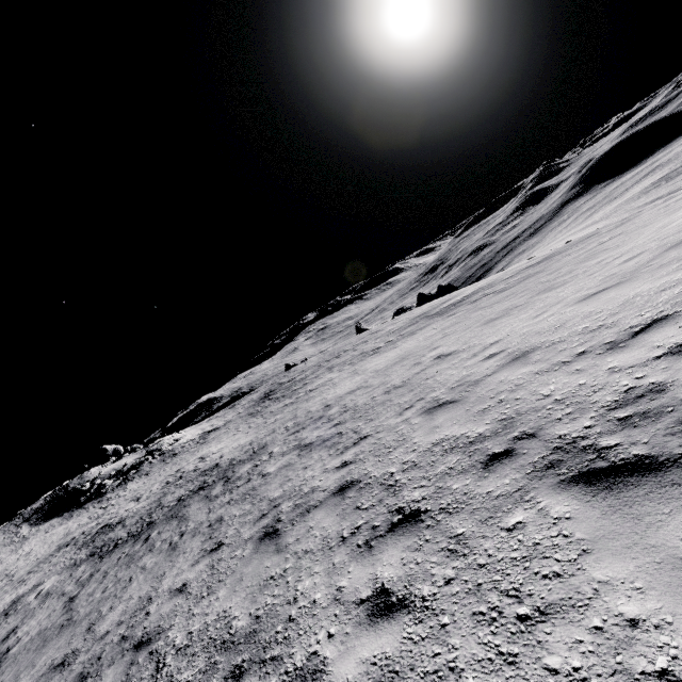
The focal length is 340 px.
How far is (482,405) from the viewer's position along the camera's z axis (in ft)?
18.3

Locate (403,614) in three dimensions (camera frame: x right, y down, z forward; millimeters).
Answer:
(538, 2358, 2941)

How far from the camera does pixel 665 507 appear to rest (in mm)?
2258

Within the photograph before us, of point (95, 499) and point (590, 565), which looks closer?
point (590, 565)

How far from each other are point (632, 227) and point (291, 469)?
571 inches

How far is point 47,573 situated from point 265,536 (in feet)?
72.7

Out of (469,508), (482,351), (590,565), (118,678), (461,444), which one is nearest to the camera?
(590,565)

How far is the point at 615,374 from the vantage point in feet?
13.1

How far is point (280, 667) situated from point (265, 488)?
668cm

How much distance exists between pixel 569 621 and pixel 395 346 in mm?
17685

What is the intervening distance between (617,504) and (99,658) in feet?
29.7

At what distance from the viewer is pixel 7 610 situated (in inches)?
645

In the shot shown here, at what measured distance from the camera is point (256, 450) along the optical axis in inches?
651

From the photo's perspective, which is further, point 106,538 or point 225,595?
point 106,538

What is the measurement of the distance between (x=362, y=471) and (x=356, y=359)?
18.5m

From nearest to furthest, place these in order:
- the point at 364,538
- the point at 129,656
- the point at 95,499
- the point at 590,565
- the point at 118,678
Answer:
the point at 590,565 < the point at 364,538 < the point at 118,678 < the point at 129,656 < the point at 95,499

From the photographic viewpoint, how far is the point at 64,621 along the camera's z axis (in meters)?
10.3

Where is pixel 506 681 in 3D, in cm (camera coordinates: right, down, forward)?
(96, 198, 198)

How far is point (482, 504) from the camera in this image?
11.5 feet

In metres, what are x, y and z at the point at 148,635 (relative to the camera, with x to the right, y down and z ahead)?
(-3.36, 5.14, 5.95)

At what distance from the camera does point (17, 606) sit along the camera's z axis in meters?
16.1

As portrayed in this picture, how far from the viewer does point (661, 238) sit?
7969 millimetres

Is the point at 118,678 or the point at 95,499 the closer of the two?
the point at 118,678
